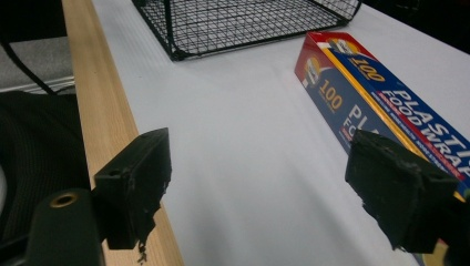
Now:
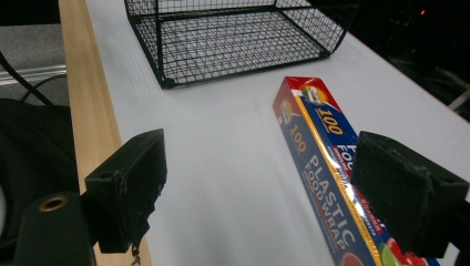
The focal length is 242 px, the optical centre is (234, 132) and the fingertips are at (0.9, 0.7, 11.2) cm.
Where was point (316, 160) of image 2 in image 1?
[358, 110]
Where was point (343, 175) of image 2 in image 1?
[396, 119]
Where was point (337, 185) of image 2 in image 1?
[391, 130]
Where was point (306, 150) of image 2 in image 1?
[343, 103]
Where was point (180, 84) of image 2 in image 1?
[191, 55]
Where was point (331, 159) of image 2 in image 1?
[379, 104]
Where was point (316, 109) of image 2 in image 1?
[349, 58]
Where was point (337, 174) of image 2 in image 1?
[389, 119]
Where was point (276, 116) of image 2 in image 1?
[300, 81]
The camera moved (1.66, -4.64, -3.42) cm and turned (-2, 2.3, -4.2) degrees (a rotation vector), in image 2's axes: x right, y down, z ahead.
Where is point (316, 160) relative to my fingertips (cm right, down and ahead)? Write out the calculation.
In image 1: (358, 110)
Lens distortion: small
Without the rotation = (358, 110) rotated by (2, -2.3, 4.2) degrees = (348, 111)
Shift in y = 111 − 160 = -49 px
Pixels from centre = 111 − 132 = -21 px
Depth = (focal length × move down − pixels from centre × move ahead) ÷ shift = (242 × (-4.64) − (-21) × (-3.42)) ÷ (-49) = (-1122.88 − 71.82) ÷ (-49) = -1194.7 ÷ (-49) = 24.4 cm
Right of the camera = (x − centre x) × depth ÷ focal length = (316 − 234) × 24.4 ÷ 242 = 8.3 cm
Down from the camera = (y − centre y) × depth ÷ focal length = (160 − 132) × 24.4 ÷ 242 = 2.8 cm
From the fingertips = (right, down, depth) − fingertips = (8.3, 2.8, 24.4) − (0.9, 0.7, 11.2) = (7.4, 2.1, 13.2) cm
Between the fingers? no
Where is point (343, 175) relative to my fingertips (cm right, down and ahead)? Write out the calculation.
In image 1: (396, 119)
Lens distortion: small
Without the rotation = (396, 119) rotated by (2, -2.3, 4.2) degrees = (383, 122)
Shift in y = 122 − 175 = -53 px
Pixels from centre = 122 − 132 = -10 px
Depth = (focal length × move down − pixels from centre × move ahead) ÷ shift = (242 × (-4.64) − (-10) × (-3.42)) ÷ (-53) = (-1122.88 − 34.2) ÷ (-53) = -1157.08 ÷ (-53) = 21.8 cm
Right of the camera = (x − centre x) × depth ÷ focal length = (343 − 234) × 21.8 ÷ 242 = 9.8 cm
Down from the camera = (y − centre y) × depth ÷ focal length = (175 − 132) × 21.8 ÷ 242 = 3.9 cm
From the fingertips = (right, down, depth) − fingertips = (9.8, 3.9, 21.8) − (0.9, 0.7, 11.2) = (8.9, 3.2, 10.6) cm
Between the fingers? no
